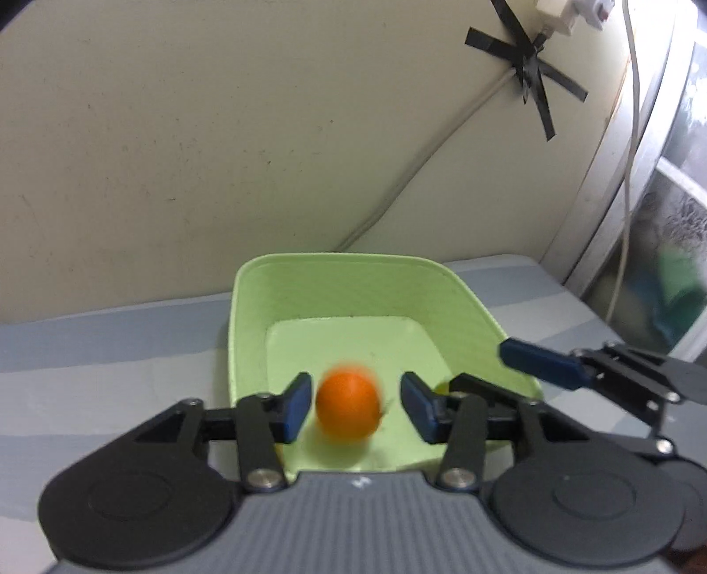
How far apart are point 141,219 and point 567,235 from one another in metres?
0.609

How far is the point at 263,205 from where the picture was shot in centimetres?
24.8

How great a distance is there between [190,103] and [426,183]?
0.226 meters

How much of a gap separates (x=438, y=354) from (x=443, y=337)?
0.015 meters

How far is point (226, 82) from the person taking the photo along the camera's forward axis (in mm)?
169

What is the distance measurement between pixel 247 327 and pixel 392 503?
17.2cm

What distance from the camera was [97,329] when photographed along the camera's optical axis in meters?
0.211

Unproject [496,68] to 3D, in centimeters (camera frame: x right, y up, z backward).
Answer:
(13.1, 22.8, -23.9)

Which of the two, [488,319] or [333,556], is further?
[488,319]

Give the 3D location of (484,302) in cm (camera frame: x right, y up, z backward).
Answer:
(13.8, 0.1, -35.2)

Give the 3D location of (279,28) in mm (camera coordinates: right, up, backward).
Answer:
(-53, 182, -156)

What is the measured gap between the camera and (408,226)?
33.6 centimetres

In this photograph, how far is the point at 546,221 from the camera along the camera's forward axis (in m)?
0.461

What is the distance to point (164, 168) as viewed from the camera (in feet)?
0.617

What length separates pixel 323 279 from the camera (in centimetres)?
26.1

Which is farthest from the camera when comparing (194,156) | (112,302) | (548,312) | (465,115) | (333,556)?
(548,312)

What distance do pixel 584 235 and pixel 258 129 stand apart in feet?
1.780

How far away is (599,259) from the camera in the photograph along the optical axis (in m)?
0.480

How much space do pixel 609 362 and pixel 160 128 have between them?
12.22 inches

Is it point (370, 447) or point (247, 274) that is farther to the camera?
point (247, 274)

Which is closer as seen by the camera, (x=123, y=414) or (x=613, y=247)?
(x=123, y=414)

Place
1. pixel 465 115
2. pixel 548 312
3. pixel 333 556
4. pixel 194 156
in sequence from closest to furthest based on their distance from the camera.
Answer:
pixel 333 556 → pixel 194 156 → pixel 465 115 → pixel 548 312

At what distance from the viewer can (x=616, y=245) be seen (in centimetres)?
45.5
